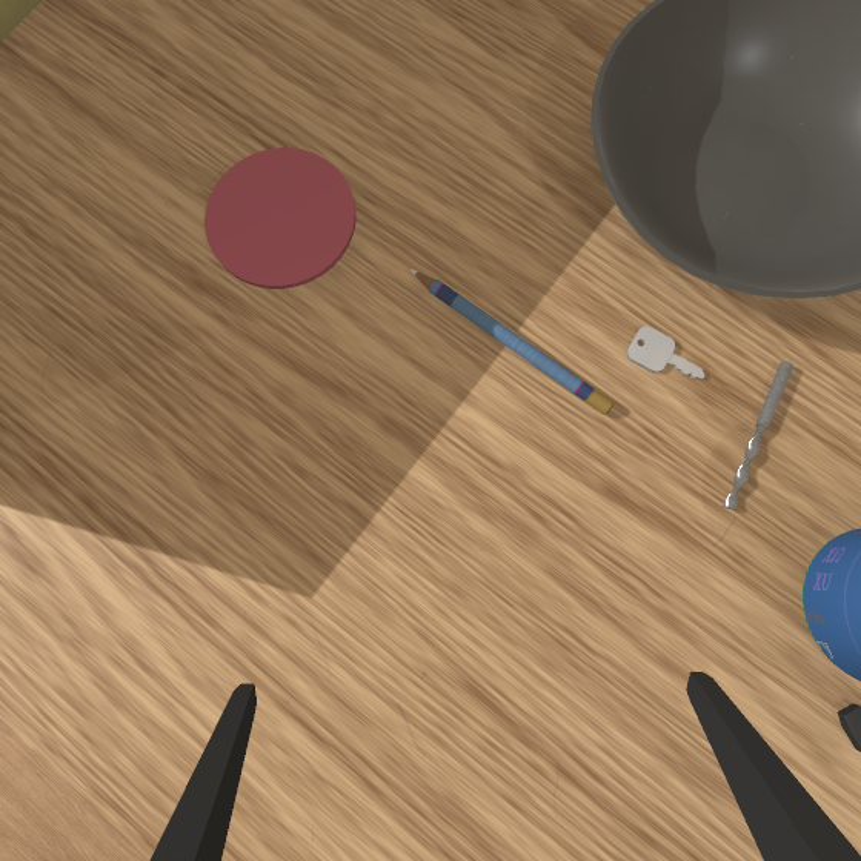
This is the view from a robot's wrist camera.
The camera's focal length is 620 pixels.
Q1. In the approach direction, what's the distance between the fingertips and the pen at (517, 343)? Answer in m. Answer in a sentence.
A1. The forward offset of the pen at (517, 343) from the gripper's fingertips along the tool axis is 0.246 m.

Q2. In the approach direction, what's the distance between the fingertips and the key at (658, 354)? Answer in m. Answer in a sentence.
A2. The forward offset of the key at (658, 354) from the gripper's fingertips along the tool axis is 0.241 m.

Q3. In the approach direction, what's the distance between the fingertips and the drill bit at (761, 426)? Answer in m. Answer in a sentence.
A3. The forward offset of the drill bit at (761, 426) from the gripper's fingertips along the tool axis is 0.214 m.

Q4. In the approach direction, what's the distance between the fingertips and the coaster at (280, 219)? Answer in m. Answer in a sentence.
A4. The forward offset of the coaster at (280, 219) from the gripper's fingertips along the tool axis is 0.303 m.

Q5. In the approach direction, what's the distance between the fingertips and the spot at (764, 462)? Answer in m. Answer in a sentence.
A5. The forward offset of the spot at (764, 462) from the gripper's fingertips along the tool axis is 0.208 m.

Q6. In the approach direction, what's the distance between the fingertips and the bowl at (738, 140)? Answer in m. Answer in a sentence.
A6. The forward offset of the bowl at (738, 140) from the gripper's fingertips along the tool axis is 0.308 m.

